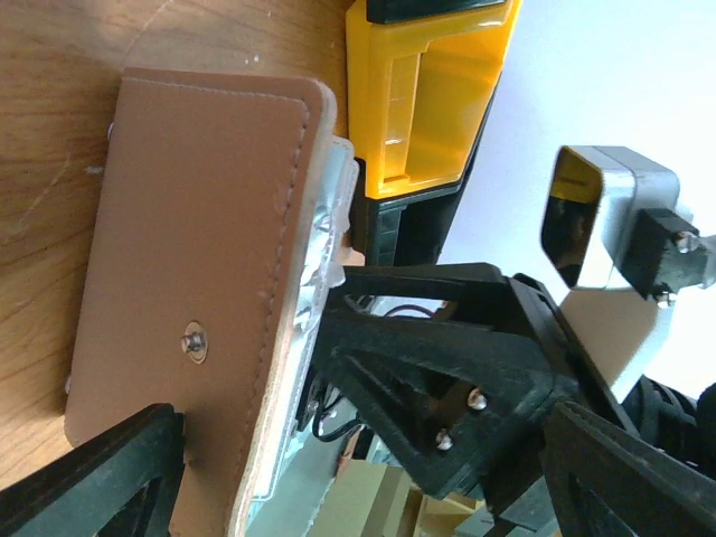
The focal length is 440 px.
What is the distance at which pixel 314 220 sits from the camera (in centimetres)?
8.7

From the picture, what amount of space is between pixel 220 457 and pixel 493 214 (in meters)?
0.665

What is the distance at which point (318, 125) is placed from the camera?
0.081 metres

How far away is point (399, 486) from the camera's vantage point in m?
3.666

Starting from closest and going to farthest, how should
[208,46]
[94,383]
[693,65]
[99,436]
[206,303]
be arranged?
[99,436] < [206,303] < [94,383] < [208,46] < [693,65]

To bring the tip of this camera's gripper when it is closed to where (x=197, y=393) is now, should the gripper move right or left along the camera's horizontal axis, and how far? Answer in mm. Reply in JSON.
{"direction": "left", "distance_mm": 37}

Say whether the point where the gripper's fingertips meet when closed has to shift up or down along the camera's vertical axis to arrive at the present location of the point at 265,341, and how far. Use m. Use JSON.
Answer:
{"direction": "up", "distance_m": 0.020}

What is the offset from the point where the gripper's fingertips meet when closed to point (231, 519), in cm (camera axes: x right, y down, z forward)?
(-2.8, 1.9, -0.1)

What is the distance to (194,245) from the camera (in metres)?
0.098

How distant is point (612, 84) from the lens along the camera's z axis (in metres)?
0.581

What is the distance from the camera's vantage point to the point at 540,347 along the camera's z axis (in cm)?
14.6

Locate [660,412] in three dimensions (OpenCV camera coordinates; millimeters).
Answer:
(116, 54, 164)

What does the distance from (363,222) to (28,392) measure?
25.1 cm

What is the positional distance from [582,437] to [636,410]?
0.103m

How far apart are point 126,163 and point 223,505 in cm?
8.4

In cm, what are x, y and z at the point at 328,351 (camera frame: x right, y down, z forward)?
(-0.9, 2.9, 15.3)

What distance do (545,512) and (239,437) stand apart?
104 mm

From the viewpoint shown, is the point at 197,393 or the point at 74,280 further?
the point at 74,280

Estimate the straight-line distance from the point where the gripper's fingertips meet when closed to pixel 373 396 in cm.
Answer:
6.3

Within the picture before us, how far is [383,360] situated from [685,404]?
12.5 cm

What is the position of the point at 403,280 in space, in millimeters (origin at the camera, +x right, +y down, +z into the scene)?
(20, 4, 177)

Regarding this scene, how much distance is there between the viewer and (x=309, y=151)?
82 mm

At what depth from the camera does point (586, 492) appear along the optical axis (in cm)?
8.2

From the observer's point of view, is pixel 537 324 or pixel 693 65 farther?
pixel 693 65

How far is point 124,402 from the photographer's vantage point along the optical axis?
11.3 centimetres

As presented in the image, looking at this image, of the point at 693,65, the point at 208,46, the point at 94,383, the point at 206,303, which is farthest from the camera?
the point at 693,65

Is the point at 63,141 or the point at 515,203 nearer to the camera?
the point at 63,141
